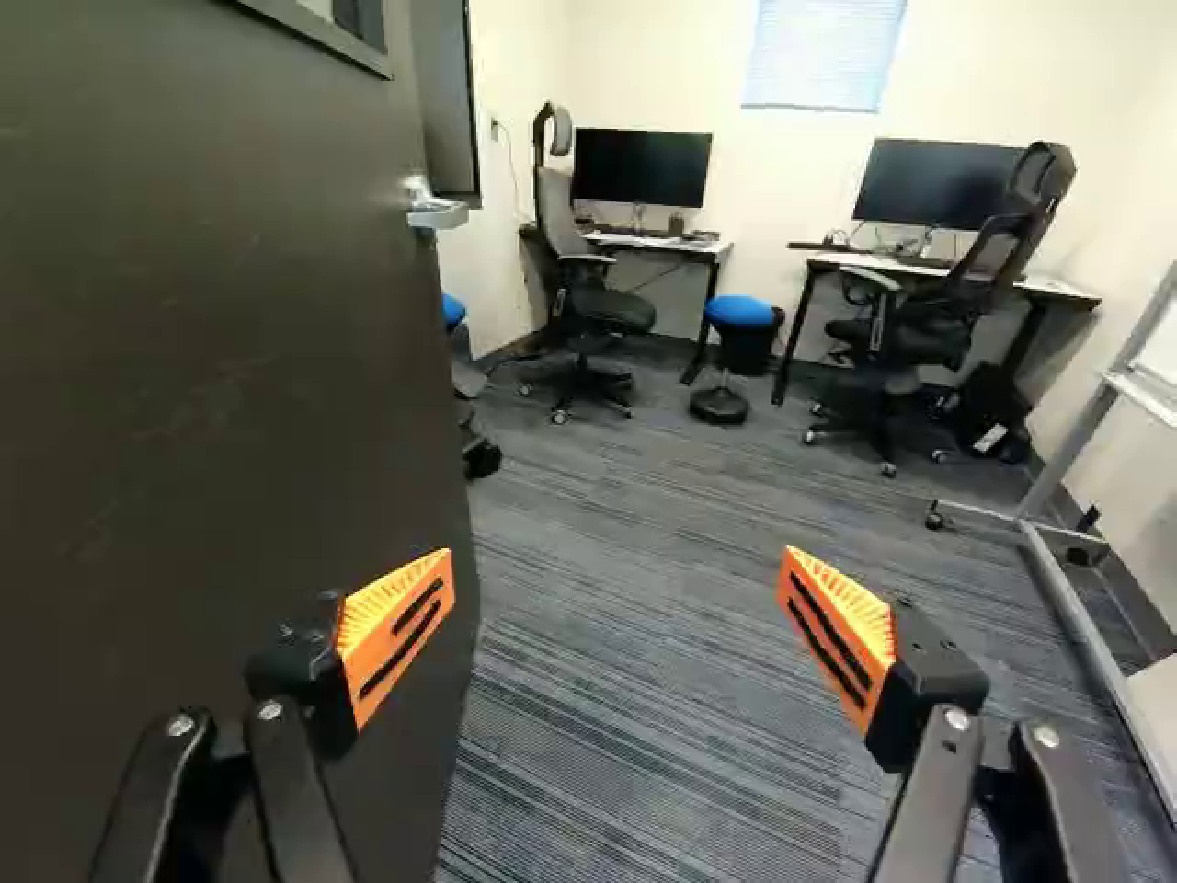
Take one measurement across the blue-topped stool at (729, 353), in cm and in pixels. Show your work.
True span ~ 62.8 cm
Edges: (705, 420), (751, 296)
Span in pixels = sqrt((751 - 705)**2 + (420 - 296)**2) = 132 px
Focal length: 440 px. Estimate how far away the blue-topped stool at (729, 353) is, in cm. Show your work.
Depth = focal length * true span / span in pixels = 440 * 62.8 / 132 = 209.3 cm
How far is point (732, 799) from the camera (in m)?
0.903
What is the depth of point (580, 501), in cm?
168.9
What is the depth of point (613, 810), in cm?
88.1
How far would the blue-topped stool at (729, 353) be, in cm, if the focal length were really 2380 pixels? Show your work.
Depth = focal length * true span / span in pixels = 2380 * 62.8 / 132 = 1132.3 cm
